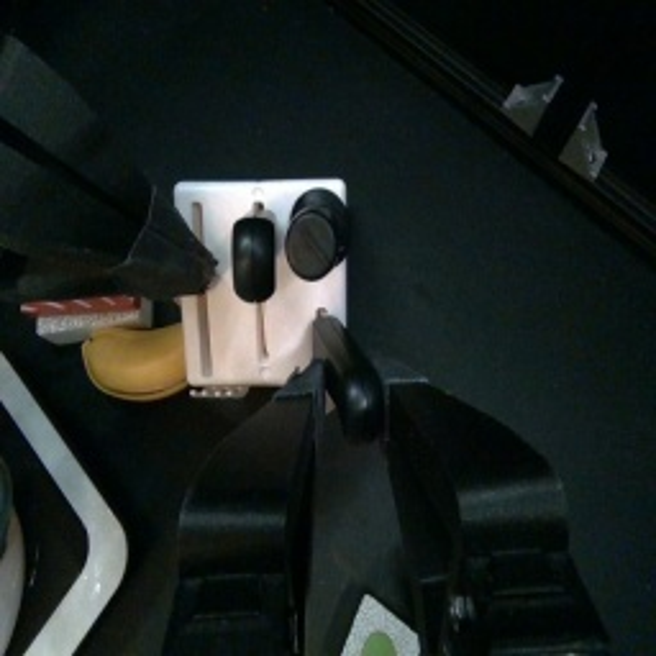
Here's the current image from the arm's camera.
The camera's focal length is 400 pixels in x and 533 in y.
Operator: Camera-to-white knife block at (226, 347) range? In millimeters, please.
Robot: 170 mm
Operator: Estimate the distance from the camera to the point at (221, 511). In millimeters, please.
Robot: 71 mm
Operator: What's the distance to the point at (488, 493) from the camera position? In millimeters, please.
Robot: 72 mm
